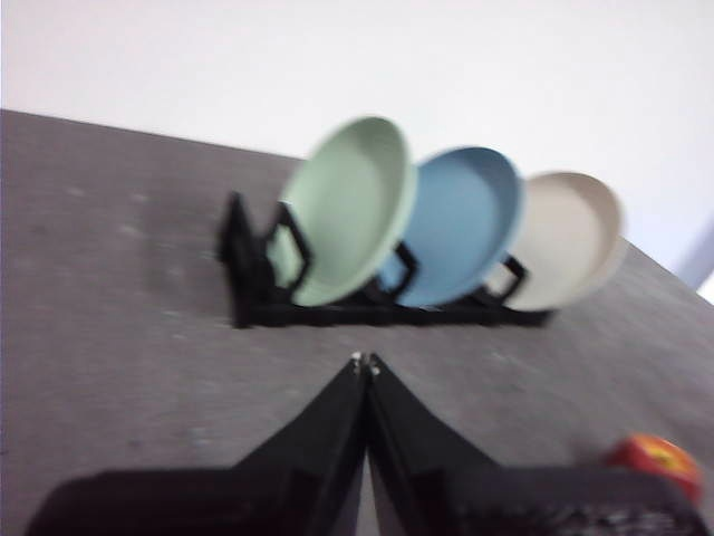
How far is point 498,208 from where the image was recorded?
1.727 ft

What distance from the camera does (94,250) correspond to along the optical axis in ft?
1.579

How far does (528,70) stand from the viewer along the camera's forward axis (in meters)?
0.913

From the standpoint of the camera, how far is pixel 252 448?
363mm

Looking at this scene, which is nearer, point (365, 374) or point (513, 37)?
point (365, 374)

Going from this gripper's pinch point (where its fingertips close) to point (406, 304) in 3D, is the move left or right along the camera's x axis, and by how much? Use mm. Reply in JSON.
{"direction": "right", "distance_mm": 43}

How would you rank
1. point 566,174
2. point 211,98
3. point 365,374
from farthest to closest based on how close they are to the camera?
point 211,98 > point 566,174 > point 365,374

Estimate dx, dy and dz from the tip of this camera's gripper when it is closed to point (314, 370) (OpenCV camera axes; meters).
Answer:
(-0.045, 0.063, 0.315)

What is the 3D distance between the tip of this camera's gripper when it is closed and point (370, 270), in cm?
29.5

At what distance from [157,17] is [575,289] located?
2.035ft

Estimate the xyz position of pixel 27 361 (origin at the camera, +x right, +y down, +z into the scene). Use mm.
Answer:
(-239, 65, 360)

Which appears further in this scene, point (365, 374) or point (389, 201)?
point (389, 201)

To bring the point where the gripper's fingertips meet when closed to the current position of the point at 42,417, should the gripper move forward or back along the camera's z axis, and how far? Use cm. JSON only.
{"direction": "forward", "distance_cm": 19.7}

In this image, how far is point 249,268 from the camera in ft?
1.450

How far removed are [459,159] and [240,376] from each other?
34.6cm

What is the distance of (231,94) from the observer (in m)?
0.754

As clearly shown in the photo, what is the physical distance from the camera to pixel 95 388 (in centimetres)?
36.0

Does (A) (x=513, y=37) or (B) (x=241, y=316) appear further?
(A) (x=513, y=37)

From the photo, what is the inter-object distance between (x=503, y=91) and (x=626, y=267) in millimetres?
392

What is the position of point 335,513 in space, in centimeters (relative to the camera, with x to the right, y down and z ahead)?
(-0.5, 4.3, 8.9)

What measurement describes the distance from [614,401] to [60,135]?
73.6 centimetres

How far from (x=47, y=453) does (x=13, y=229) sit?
9.98 inches

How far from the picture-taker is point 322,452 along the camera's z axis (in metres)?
0.083

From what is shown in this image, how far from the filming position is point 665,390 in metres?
0.617

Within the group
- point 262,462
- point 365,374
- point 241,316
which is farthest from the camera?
point 241,316

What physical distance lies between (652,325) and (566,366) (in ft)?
0.849

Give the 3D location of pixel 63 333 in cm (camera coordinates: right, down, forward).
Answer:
(-23.1, 4.9, 39.0)
